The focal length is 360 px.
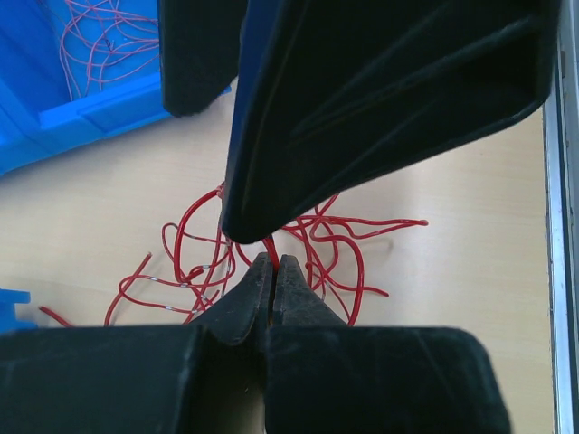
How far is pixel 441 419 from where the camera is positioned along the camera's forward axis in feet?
0.094

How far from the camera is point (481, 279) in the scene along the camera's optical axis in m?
0.265

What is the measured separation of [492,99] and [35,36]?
363 mm

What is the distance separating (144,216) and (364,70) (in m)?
0.255

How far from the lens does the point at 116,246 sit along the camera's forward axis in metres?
0.281

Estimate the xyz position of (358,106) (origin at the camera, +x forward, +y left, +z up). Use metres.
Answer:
(0.079, -0.015, 0.026)

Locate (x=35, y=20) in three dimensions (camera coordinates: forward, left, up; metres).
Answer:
(0.307, 0.225, 0.177)

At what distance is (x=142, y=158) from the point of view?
0.302m

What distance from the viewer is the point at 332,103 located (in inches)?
3.03

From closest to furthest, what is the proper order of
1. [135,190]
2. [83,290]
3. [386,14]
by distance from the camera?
[386,14] → [83,290] → [135,190]

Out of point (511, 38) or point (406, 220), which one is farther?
point (406, 220)

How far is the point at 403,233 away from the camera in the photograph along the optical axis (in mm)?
277

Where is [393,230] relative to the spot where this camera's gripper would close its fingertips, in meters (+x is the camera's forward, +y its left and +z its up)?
(0.129, -0.085, 0.010)

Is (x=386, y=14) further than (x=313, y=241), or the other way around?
(x=313, y=241)

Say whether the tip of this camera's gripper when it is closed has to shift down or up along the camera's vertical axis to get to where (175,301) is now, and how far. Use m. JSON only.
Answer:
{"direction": "down", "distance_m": 0.044}

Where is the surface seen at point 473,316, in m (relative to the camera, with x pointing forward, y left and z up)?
(0.258, -0.133, -0.070)

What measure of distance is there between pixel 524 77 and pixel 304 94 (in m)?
0.048

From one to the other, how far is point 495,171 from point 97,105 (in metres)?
0.314

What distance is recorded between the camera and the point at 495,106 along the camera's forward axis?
8.0cm

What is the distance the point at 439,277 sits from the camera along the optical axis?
26.7 cm

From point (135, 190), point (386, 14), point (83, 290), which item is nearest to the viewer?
point (386, 14)

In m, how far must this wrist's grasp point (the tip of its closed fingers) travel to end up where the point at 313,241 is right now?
0.129

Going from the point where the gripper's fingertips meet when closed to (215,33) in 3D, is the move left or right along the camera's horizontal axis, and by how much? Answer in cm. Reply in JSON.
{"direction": "left", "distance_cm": 2.1}

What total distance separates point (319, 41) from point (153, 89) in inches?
9.10

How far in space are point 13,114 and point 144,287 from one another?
5.85 inches

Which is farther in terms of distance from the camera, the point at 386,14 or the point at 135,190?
the point at 135,190

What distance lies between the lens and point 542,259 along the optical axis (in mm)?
267
